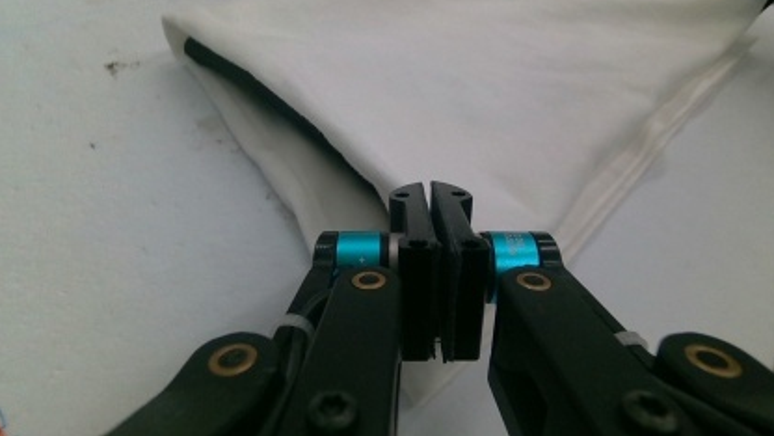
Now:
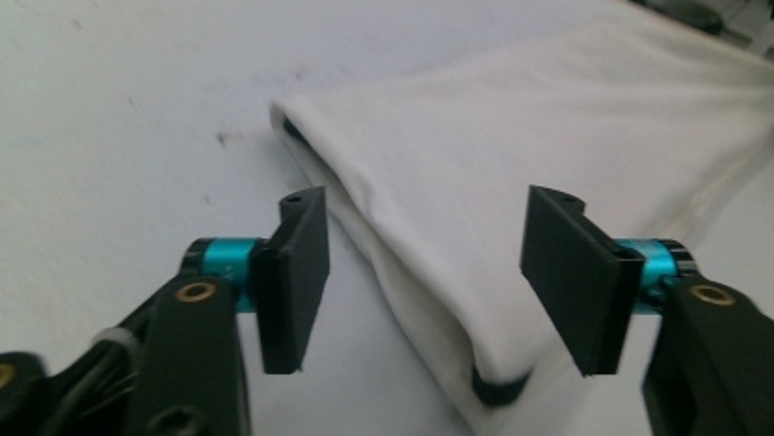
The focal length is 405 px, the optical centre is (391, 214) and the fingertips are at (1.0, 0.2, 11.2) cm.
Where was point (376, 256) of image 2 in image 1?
[302, 206]
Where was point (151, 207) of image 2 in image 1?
[16, 156]
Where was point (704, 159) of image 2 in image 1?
[661, 78]
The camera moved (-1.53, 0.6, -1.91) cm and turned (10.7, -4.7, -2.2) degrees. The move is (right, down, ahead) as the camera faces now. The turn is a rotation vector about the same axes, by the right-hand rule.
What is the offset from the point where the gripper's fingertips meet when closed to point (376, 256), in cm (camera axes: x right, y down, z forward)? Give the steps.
Match in image 1: (302, 206)
Lens distortion: small
With the camera's turn undone = (302, 206) rotated by (-10.7, 4.7, 2.2) degrees = (334, 279)
Shift in x = 334 - 376 = -42 px
Pixels from centre = 334 - 391 = -57 px
Depth = (focal length × move right - pixels from centre × move ahead) / shift = (405 × (-1.53) - (-57) × (-1.91)) / (-42) = (-619.65 - 108.87) / (-42) = -728.52 / (-42) = 17.3 cm
Right of the camera = (x - centre x) × depth / focal length = (376 - 391) × 17.3 / 405 = -0.6 cm
Down from the camera = (y - centre y) × depth / focal length = (256 - 214) × 17.3 / 405 = 1.8 cm
Offset = (right, down, depth) - fingertips = (-0.6, 1.8, 17.3) - (1.0, 0.2, 11.2) = (-1.6, 1.6, 6.1) cm
Between the fingers? no
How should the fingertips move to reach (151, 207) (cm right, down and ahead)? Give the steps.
Match in image 1: (16, 156)
Lens distortion: small
With the camera's turn undone = (16, 156) rotated by (-10.7, 4.7, 2.2) degrees = (78, 221)
Shift in x = 78 - 151 = -73 px
Pixels from centre = 78 - 391 = -313 px
Depth = (focal length × move right - pixels from centre × move ahead) / shift = (405 × (-1.53) - (-313) × (-1.91)) / (-73) = (-619.65 - 597.83) / (-73) = -1217.48 / (-73) = 16.7 cm
Right of the camera = (x - centre x) × depth / focal length = (151 - 391) × 16.7 / 405 = -9.9 cm
Down from the camera = (y - centre y) × depth / focal length = (207 - 214) × 16.7 / 405 = -0.3 cm
Offset = (right, down, depth) - fingertips = (-9.9, -0.3, 16.7) - (1.0, 0.2, 11.2) = (-10.9, -0.5, 5.5) cm
Between the fingers? no
